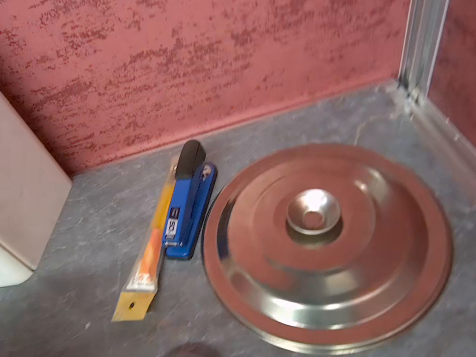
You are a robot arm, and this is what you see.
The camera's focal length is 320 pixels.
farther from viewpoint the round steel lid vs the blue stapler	blue stapler
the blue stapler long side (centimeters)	14.6
